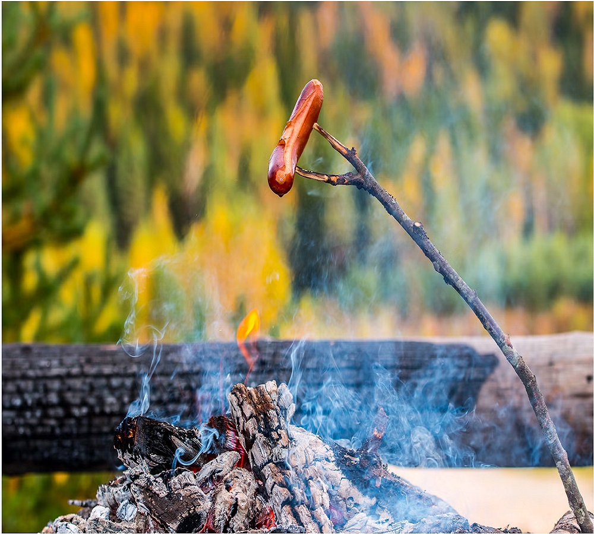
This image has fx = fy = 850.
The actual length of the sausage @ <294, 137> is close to 12 cm.
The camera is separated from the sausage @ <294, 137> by 88 cm.
